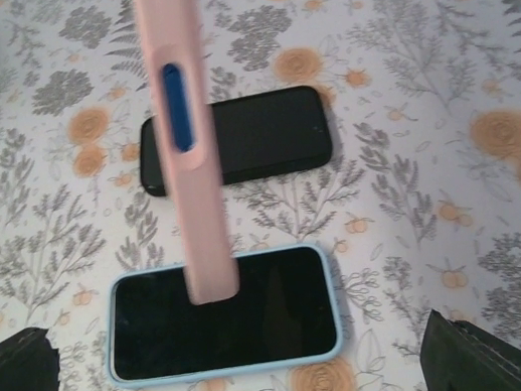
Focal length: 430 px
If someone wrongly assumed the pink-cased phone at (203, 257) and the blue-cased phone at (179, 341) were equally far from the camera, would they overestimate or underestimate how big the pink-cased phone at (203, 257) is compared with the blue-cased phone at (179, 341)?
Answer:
overestimate
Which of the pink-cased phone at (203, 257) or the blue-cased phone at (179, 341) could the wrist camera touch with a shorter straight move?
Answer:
the pink-cased phone
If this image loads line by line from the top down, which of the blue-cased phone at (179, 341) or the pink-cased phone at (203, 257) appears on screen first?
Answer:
the pink-cased phone
